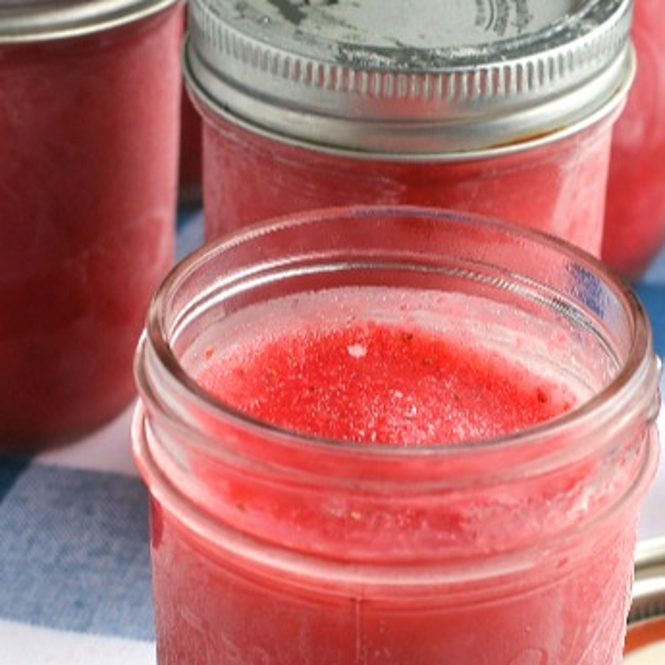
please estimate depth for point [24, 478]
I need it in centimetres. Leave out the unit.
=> 75.0
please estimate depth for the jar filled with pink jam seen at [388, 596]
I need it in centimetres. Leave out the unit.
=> 57.7
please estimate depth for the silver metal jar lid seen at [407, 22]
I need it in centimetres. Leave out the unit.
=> 71.4
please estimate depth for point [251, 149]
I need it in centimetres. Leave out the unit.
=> 70.6
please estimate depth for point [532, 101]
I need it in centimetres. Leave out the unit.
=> 70.0
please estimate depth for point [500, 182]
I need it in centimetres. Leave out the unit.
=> 70.5
